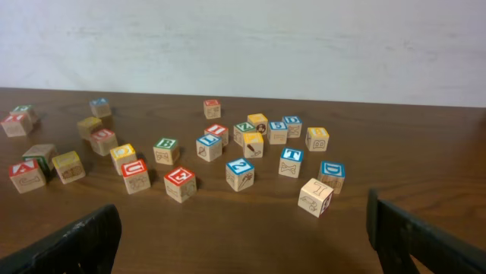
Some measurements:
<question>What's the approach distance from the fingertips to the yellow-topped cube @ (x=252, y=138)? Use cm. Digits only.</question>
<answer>29.0</answer>
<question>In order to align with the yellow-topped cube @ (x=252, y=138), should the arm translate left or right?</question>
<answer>right</answer>
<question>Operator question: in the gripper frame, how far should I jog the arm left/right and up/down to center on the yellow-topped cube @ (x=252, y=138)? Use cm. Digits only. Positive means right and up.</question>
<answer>(+1.7, -9.8)</answer>
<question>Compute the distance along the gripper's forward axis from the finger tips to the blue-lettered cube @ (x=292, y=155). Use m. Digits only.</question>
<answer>0.245</answer>
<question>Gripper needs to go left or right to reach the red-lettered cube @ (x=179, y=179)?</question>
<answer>left</answer>
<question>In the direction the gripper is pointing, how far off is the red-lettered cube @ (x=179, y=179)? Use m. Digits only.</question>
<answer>0.191</answer>
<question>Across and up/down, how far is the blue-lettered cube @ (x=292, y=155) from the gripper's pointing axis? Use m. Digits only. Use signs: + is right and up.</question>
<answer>(+0.074, -0.105)</answer>
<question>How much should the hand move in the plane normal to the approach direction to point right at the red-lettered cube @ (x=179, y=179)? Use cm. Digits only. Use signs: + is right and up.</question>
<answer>(-7.9, -10.9)</answer>
